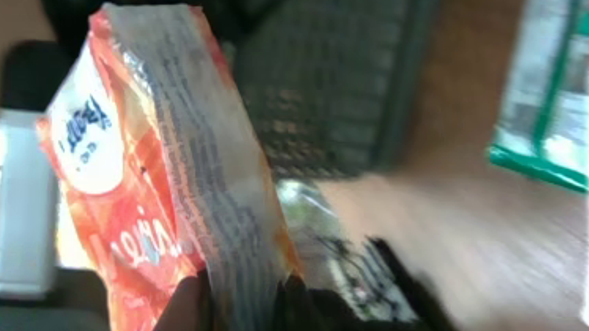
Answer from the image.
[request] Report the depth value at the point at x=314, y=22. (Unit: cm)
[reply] around 66.0 cm
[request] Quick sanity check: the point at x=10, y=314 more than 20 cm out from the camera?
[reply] yes
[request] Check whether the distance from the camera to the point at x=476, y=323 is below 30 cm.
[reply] no
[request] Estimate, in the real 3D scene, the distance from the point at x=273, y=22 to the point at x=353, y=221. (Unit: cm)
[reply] around 40.2 cm
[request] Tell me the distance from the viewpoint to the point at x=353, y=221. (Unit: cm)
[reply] around 90.4 cm
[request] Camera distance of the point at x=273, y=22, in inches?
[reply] around 25.1 in
